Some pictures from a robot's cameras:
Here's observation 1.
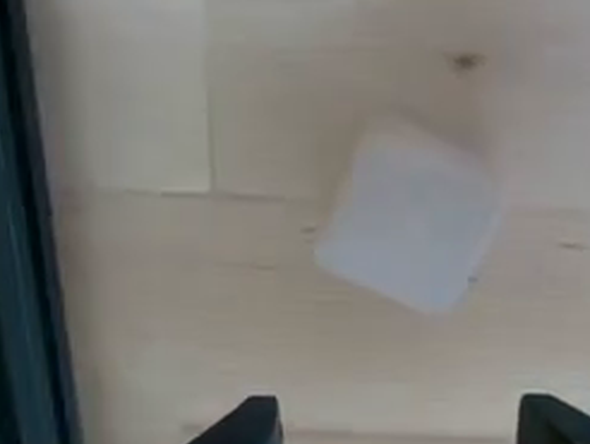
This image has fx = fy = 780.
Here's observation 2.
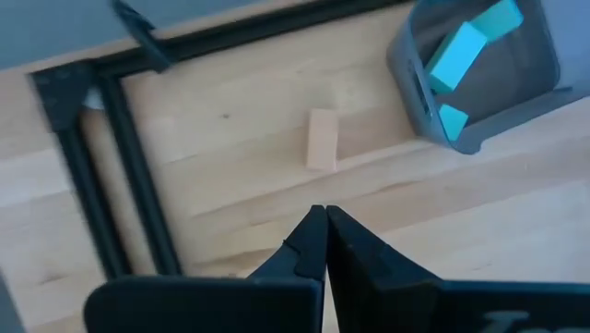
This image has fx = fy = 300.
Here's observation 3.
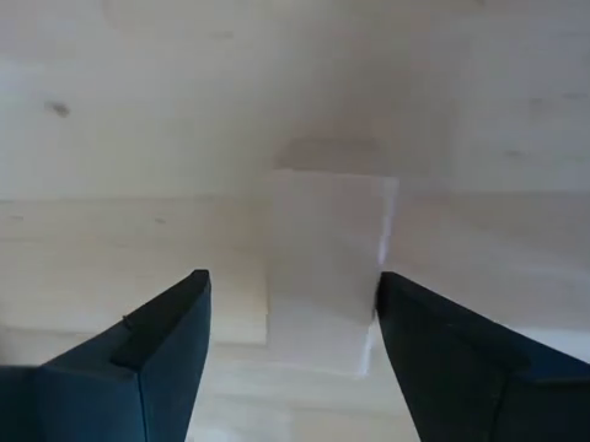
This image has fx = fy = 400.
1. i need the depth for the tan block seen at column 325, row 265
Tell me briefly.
Roughly 11cm.
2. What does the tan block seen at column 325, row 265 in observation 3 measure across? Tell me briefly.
3cm
